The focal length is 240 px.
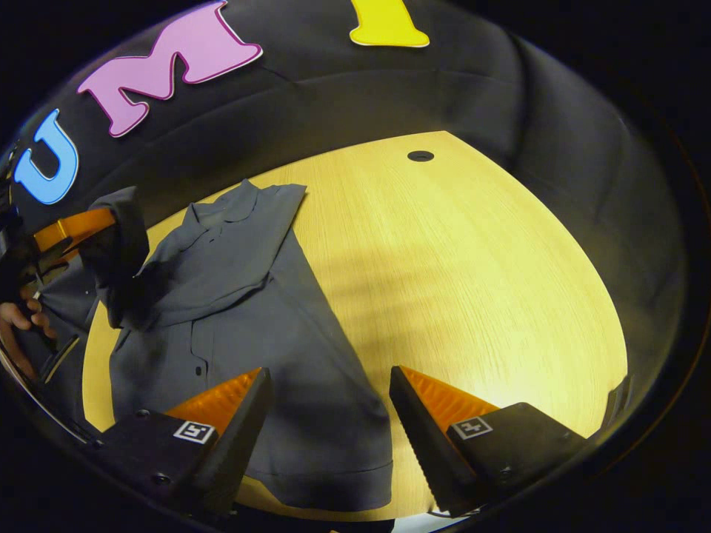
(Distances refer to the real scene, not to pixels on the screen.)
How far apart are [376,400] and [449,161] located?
0.468 meters

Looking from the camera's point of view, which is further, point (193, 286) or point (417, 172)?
point (417, 172)

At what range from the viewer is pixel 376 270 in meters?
0.289

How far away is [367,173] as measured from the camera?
0.428 metres

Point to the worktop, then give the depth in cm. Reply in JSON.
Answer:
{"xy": [478, 281], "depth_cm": 24.8}

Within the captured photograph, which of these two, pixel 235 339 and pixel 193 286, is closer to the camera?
pixel 235 339

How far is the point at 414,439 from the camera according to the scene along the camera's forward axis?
0.273 feet

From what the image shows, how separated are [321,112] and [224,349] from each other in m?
0.517

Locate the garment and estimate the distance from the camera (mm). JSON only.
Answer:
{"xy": [248, 311], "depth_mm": 282}

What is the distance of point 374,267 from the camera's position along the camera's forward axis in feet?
0.959

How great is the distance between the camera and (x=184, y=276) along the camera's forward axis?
0.350 meters

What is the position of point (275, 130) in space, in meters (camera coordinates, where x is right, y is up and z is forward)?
(-0.157, 0.332, 0.406)

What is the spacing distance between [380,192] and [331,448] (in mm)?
410

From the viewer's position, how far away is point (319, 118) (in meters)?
0.407

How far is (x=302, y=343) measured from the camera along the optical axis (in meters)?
0.244

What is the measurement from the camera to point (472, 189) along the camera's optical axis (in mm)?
343

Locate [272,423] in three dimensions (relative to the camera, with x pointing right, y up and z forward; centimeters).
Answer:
(-8.0, -18.7, 18.5)

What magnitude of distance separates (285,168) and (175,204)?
1.133 feet

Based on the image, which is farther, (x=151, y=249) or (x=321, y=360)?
(x=151, y=249)
